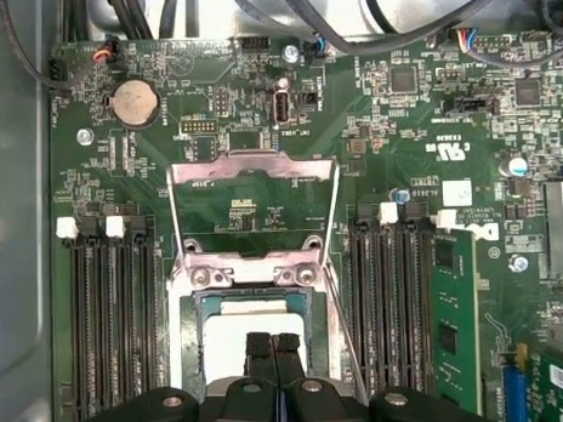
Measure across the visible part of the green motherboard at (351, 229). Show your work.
True size: about 21.8 cm
Edge pixels: (54, 235), (547, 226)
Apparent size = sqrt((547 - 54)^2 + (235 - 226)^2) = 493 px
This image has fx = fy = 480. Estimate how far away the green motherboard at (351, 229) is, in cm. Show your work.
Depth = focal length * true size / apparent size = 480 * 21.8 / 493 = 21.2 cm
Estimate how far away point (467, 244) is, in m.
0.186
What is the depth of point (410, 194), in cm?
21.8
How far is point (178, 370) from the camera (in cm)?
21.1
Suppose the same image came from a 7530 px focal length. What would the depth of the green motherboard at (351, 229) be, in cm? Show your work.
Depth = focal length * true size / apparent size = 7530 * 21.8 / 493 = 333.0 cm
